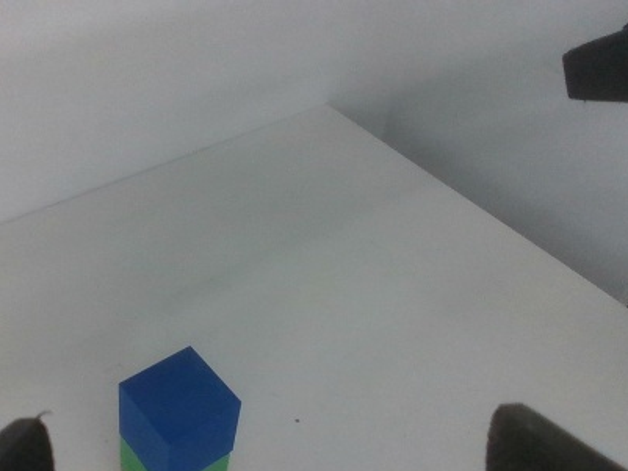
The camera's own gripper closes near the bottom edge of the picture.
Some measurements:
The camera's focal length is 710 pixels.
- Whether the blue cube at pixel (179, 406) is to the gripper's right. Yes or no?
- No.
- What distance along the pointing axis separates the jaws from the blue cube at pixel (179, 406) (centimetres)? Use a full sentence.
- Along where the gripper points, the separation between its tips and the blue cube at pixel (179, 406) is 23.8 cm.
